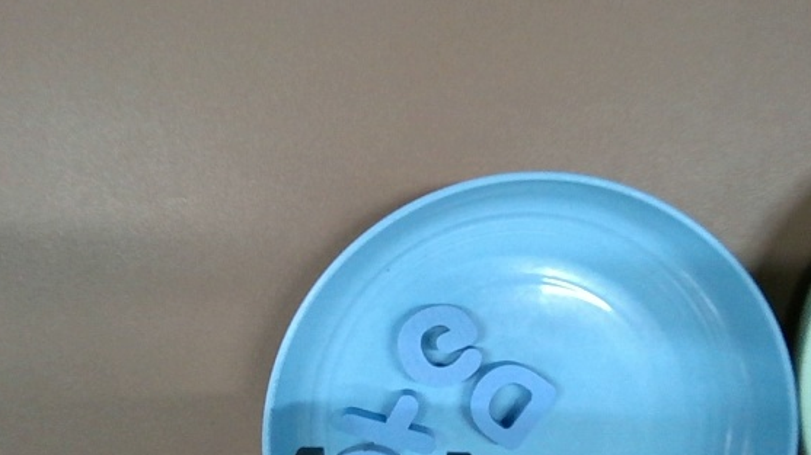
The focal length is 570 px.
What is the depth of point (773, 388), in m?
0.205
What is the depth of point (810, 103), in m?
0.223
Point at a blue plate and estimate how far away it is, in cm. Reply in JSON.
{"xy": [587, 287], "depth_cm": 22.1}
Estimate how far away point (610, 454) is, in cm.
22.9
